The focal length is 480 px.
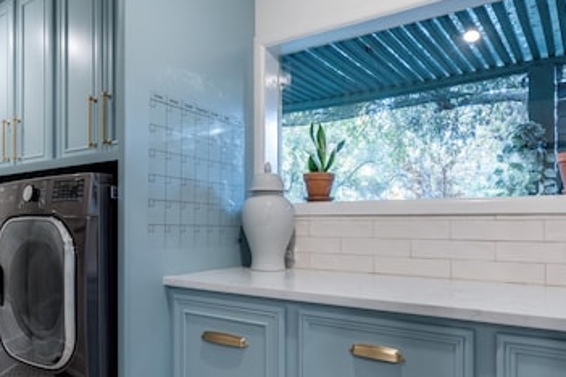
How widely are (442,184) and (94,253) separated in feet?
5.26

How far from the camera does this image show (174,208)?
1842 millimetres

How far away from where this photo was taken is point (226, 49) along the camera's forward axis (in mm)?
2208

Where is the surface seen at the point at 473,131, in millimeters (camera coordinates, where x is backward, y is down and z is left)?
(-2517, -262, -914)

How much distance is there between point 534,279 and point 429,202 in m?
0.45

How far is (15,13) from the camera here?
252cm

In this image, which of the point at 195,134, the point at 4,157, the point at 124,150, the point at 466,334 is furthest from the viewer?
the point at 4,157

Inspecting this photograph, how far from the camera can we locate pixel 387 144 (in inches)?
99.8

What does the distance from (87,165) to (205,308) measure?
750 millimetres

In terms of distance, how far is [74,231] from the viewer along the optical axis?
156cm

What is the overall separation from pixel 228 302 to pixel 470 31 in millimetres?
2204

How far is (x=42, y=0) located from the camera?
238cm

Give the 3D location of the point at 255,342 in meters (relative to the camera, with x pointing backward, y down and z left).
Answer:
(-1.53, 0.51, 0.09)

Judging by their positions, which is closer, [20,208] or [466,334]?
[466,334]

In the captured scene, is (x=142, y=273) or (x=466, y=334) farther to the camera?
(x=142, y=273)

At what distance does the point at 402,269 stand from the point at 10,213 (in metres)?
1.61

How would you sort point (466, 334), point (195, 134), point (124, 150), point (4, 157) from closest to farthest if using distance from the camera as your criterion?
point (466, 334) < point (124, 150) < point (195, 134) < point (4, 157)

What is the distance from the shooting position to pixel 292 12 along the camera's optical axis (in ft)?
7.61

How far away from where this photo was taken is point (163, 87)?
184 centimetres

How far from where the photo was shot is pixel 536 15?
291cm

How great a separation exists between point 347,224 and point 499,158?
30.6 inches

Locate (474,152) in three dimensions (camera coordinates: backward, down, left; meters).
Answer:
(-2.40, -0.15, -0.88)
